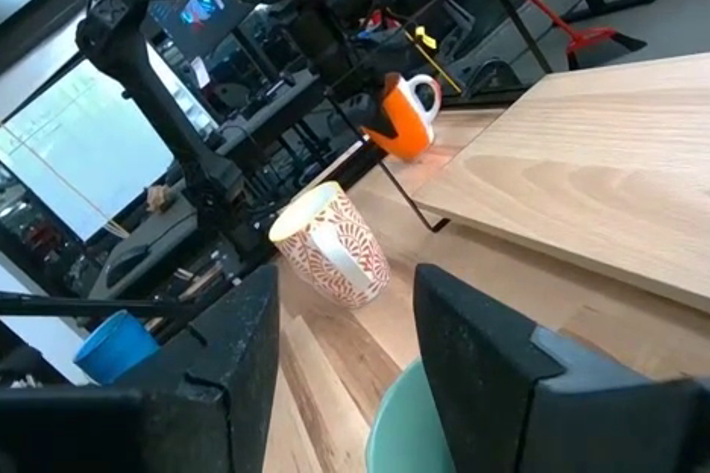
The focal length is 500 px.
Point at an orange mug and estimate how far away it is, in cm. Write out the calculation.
Pixel: (411, 117)
Edge pixels: (390, 153), (424, 74)
Size in pixels = sqrt((424 - 390)**2 + (153 - 74)**2) = 86 px
True size ~ 11.9 cm
Distance from the camera = focal length * true size / size in pixels = 500 * 11.9 / 86 = 69.2 cm
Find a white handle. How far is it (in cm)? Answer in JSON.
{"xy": [323, 235], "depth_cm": 43.8}
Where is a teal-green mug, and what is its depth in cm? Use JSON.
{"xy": [405, 443], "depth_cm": 19.6}
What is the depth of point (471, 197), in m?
0.412
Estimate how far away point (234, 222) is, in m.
0.752
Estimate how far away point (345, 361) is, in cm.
42.8
